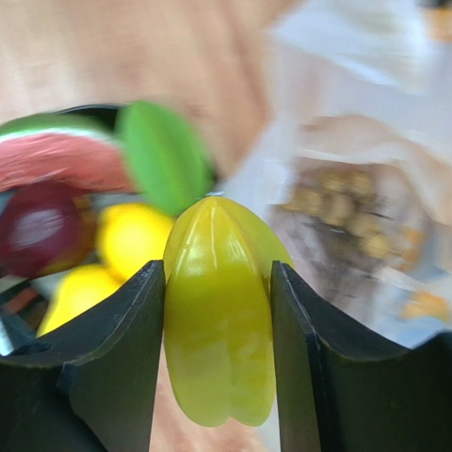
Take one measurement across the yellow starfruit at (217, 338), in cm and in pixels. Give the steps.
True size ≈ 8.1 cm
Endpoints: (207, 425), (234, 202)
Size in the image = √((234 - 207)² + (425 - 202)²) = 225 px
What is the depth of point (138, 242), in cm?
31.7
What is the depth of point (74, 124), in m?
0.309
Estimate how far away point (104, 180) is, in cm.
34.6
